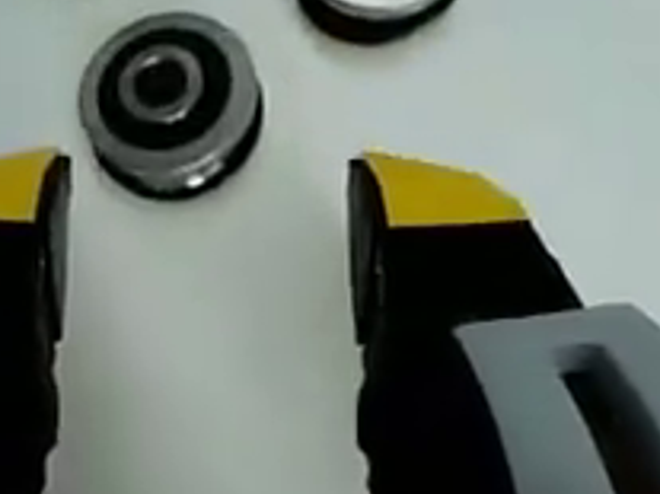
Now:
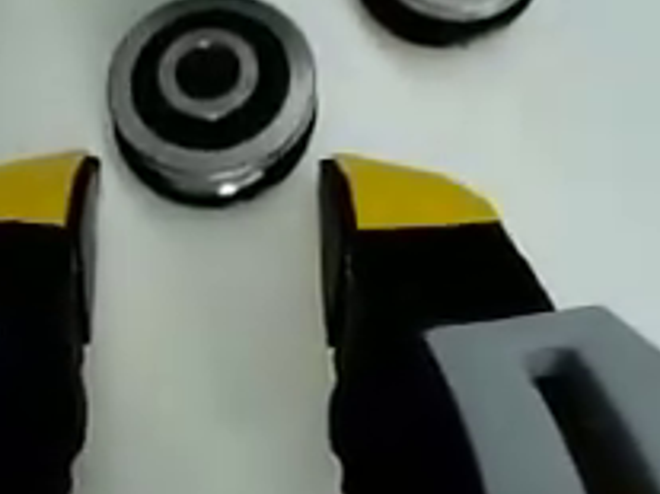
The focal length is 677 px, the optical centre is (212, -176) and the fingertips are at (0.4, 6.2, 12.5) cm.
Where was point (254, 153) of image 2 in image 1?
[206, 149]
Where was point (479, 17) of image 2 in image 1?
[405, 15]
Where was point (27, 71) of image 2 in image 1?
[14, 95]
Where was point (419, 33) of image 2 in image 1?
[352, 34]
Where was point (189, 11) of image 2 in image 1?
[145, 31]
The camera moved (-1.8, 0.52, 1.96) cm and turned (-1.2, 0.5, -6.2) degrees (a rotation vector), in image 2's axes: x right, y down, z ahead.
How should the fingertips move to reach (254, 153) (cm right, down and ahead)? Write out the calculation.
Match in image 1: (206, 149)
Lens distortion: too large to triangulate
Estimated depth ≈ 11.3 cm
Right of the camera ≈ 0.8 cm
Down from the camera ≈ 6.0 cm
From the fingertips = (right, down, depth) - fingertips = (0.8, 6.0, 11.3) - (0.4, 6.2, 12.5) = (0.4, -0.2, -1.2) cm
Would closing now pinch that exact spot? yes
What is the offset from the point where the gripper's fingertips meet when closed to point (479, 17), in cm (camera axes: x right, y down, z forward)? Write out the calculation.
Match in image 1: (405, 15)
Lens distortion: too large to triangulate
Estimated depth ≈ 13.1 cm
Right of the camera ≈ 5.7 cm
Down from the camera ≈ 4.1 cm
From the fingertips = (right, down, depth) - fingertips = (5.7, 4.1, 13.1) - (0.4, 6.2, 12.5) = (5.3, -2.1, 0.6) cm
Would closing now pinch that exact spot? no
